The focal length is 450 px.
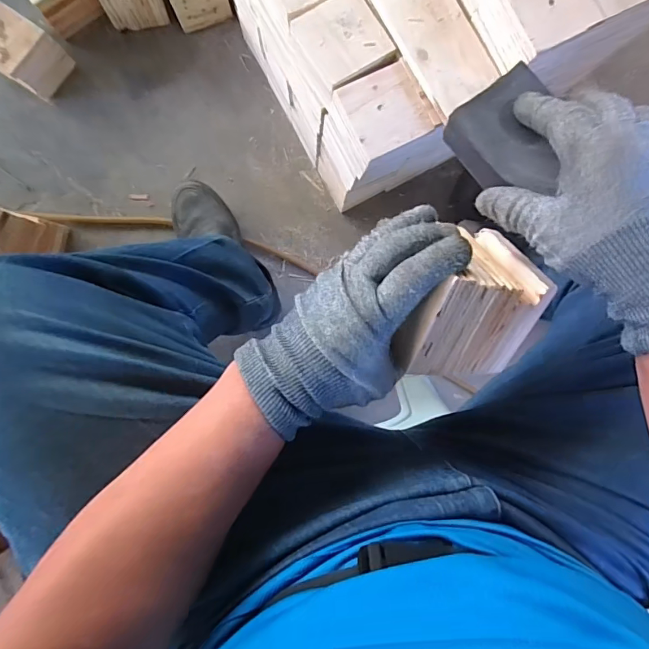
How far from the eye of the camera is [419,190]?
0.800 m

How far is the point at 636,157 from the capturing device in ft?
0.793

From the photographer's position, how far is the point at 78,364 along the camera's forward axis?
352mm

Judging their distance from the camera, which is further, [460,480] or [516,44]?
[516,44]

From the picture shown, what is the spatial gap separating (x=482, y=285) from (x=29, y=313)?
32.9 cm

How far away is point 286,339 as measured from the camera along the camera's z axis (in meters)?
0.327

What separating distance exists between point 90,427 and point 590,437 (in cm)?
39.5

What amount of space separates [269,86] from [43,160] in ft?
1.373

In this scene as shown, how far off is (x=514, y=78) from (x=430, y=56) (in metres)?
0.214

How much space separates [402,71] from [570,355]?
0.371 metres

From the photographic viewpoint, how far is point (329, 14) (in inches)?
19.57

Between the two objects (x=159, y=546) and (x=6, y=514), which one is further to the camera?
(x=6, y=514)

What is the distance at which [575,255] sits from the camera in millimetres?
265

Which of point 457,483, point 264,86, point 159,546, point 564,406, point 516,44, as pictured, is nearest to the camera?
point 159,546

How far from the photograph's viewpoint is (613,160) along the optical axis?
9.57 inches

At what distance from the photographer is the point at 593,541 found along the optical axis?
1.176ft

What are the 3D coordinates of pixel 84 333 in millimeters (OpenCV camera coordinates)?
(-180, 5, 355)

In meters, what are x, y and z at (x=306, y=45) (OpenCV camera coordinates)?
(-0.021, -0.328, 0.506)

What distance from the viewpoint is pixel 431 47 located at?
0.488m

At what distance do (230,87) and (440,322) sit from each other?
0.700 m

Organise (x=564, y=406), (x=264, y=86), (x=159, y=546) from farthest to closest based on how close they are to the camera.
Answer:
(x=264, y=86) > (x=564, y=406) > (x=159, y=546)

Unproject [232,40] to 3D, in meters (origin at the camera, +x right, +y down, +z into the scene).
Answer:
(-0.166, -0.516, 0.792)

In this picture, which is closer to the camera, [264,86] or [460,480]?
[460,480]
